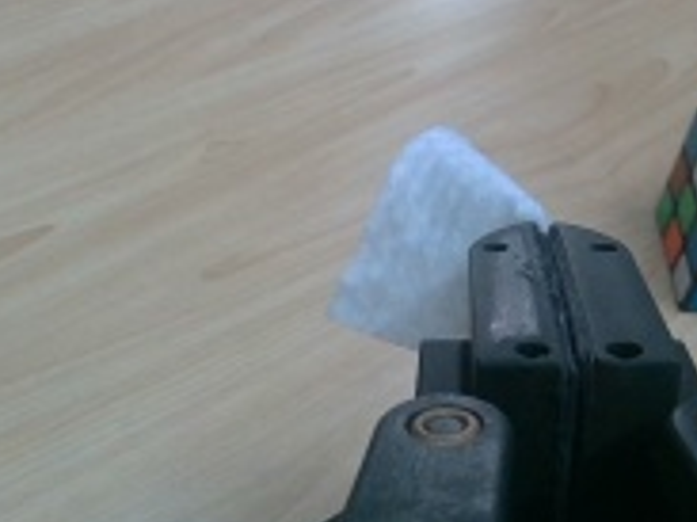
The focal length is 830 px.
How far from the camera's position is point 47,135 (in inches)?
14.25

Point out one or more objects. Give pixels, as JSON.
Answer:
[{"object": "wipe", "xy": [432, 238]}]

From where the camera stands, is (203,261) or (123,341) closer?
(123,341)

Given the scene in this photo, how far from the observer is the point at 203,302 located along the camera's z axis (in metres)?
0.31

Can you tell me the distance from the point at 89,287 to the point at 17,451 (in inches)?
2.56

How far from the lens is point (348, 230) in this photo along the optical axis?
0.33 metres

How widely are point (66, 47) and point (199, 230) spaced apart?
0.13 metres

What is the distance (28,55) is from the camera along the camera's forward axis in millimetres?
395

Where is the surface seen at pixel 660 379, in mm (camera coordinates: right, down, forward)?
(29, 11, 73)

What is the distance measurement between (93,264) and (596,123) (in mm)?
224

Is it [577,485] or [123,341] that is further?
[123,341]

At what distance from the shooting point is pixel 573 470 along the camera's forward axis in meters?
0.08

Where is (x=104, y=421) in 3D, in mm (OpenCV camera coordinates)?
(-76, 51, 275)

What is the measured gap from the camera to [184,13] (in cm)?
42.0

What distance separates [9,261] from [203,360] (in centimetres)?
8.5

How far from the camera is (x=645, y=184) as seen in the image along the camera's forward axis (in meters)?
0.35

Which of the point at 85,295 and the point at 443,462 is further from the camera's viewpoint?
the point at 85,295

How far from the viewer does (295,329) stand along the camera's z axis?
0.978 feet
